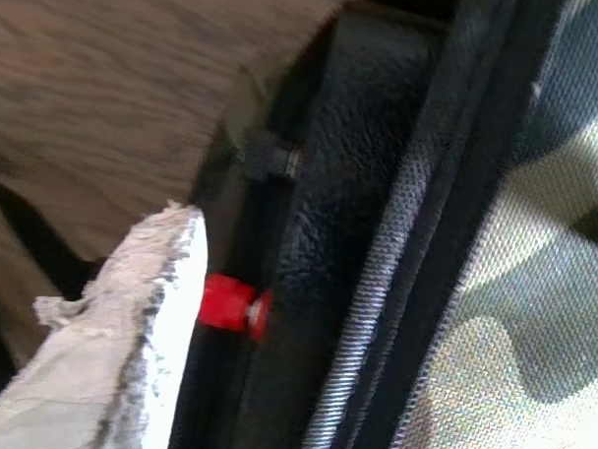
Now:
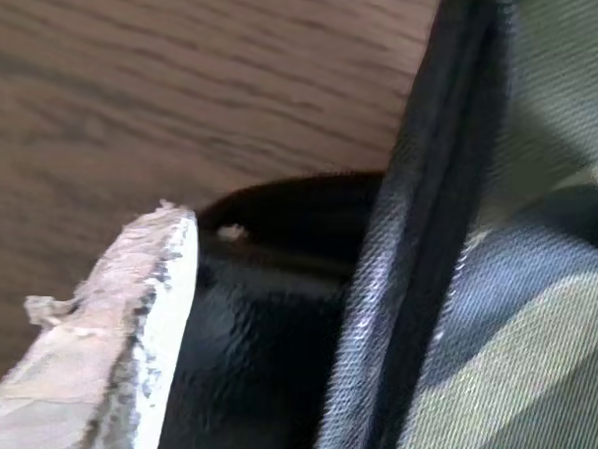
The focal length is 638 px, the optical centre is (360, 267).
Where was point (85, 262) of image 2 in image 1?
[206, 92]
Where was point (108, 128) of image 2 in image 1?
out of view
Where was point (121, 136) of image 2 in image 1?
out of view
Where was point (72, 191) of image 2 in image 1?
[197, 23]
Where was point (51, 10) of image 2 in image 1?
out of view
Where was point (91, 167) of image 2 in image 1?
[216, 0]
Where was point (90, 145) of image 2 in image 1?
out of view
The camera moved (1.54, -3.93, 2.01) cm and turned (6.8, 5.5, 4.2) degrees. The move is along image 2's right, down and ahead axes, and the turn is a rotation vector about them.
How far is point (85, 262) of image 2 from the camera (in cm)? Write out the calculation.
Match in image 1: (206, 92)
Lens distortion: small
Without the rotation = (206, 92) rotated by (-6.8, -5.5, -4.2) degrees = (134, 181)
Parallax in y = 181 - 262 = -81 px
Pixels from centre = 181 - 267 = -86 px
Depth = (focal length × move down - pixels from centre × move ahead) / parallax = (638 × (-3.93) - (-86) × 2.01) / (-81) = (-2507.34 - (-172.86)) / (-81) = -2334.48 / (-81) = 28.8 cm
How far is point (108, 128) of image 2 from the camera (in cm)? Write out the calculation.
Match in image 1: out of view, so can't triangulate
Depth ≈ 28.3 cm
